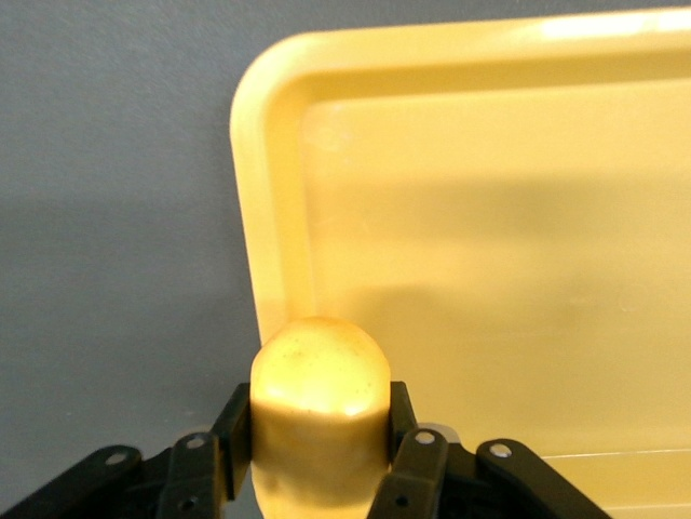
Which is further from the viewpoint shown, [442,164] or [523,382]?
[523,382]

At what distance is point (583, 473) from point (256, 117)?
26.4 centimetres

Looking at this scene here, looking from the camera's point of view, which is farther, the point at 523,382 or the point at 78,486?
the point at 523,382

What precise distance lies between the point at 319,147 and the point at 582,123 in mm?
122

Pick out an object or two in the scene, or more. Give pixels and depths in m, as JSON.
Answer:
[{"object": "potato", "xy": [321, 395], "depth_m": 0.131}]

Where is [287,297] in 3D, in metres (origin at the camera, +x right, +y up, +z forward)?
(-0.028, -0.016, 0.193)

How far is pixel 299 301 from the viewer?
7.99 inches

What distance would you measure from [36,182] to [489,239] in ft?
0.73

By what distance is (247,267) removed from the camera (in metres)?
0.21

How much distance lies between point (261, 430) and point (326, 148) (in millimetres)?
124

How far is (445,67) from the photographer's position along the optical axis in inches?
6.82

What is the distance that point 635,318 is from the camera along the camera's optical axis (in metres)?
0.22

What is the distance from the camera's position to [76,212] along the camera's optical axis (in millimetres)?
206

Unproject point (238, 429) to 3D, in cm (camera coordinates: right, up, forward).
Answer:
(-3.5, -5.2, 13.1)

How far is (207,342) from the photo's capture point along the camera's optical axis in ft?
0.75

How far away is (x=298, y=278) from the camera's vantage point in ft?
0.66

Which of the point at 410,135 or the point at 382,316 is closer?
the point at 410,135

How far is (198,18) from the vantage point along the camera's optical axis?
18.0cm
